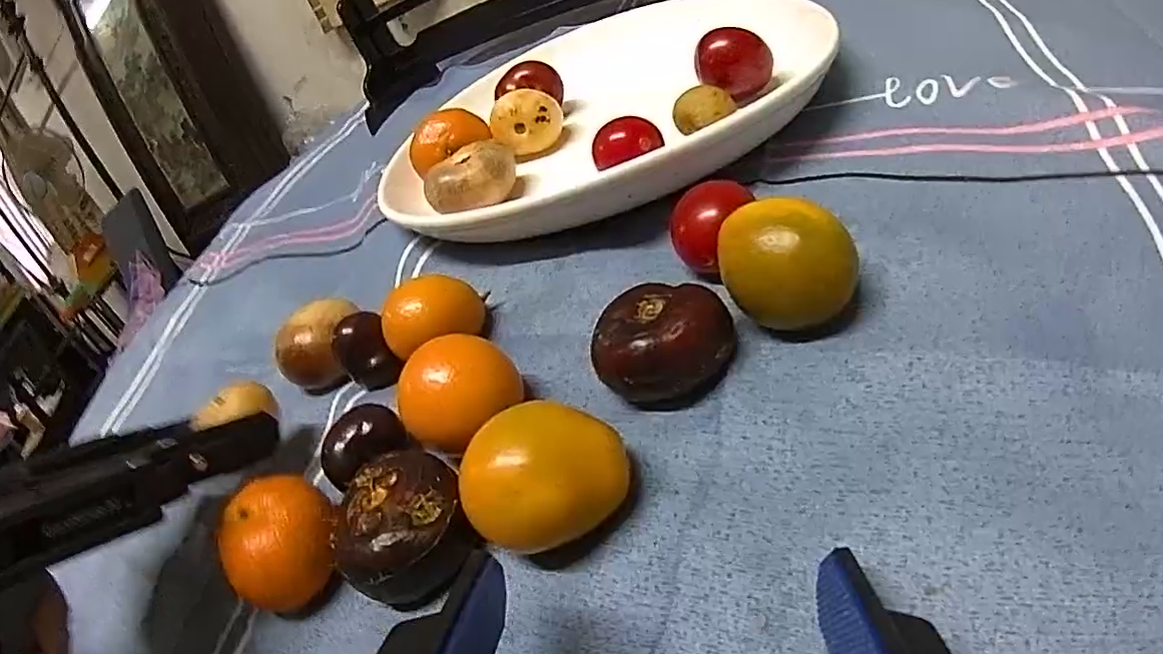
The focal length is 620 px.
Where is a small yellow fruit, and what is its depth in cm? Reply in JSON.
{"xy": [542, 477], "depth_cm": 13.6}
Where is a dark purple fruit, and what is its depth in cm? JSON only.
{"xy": [664, 342], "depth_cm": 16.2}
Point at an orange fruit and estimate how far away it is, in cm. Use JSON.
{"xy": [459, 382], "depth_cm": 16.8}
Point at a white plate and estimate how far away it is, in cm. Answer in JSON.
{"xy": [631, 61], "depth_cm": 35.5}
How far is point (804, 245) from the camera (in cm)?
15.6
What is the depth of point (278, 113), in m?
1.354
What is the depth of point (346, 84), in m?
1.275
